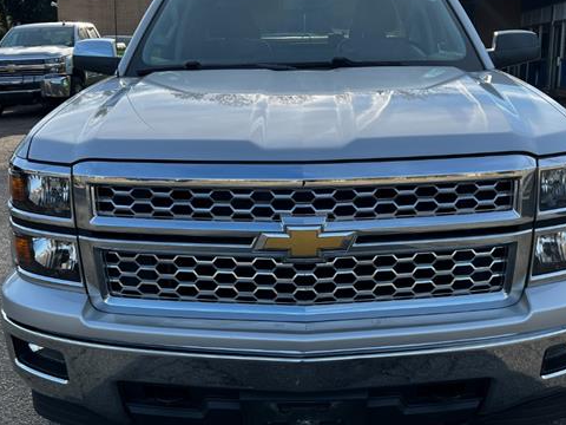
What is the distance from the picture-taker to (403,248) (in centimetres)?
203

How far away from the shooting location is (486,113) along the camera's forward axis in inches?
88.6

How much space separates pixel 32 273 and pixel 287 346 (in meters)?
0.88

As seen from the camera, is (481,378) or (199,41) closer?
(481,378)

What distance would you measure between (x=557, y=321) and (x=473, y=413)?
38 centimetres

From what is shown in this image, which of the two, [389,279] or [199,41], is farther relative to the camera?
[199,41]

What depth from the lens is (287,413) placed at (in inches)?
82.5

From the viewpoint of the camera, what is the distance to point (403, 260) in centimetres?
206

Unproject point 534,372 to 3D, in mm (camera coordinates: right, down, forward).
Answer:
(761, 482, 2103)

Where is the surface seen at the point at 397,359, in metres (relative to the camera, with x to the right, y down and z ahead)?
(0.33, 0.42, 2.00)

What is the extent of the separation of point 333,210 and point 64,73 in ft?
41.3

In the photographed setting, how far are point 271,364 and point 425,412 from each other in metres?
0.50

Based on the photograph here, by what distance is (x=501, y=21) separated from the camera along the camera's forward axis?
27.4 meters

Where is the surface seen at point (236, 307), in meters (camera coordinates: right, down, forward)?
(-0.14, 0.28, 2.08)

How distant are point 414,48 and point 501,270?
1.57 metres

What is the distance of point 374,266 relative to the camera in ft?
6.78

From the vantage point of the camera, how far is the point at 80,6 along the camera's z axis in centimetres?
2725

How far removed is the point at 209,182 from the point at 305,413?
75cm

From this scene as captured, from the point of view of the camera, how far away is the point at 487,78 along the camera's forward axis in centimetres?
289

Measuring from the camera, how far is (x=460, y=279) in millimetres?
2098
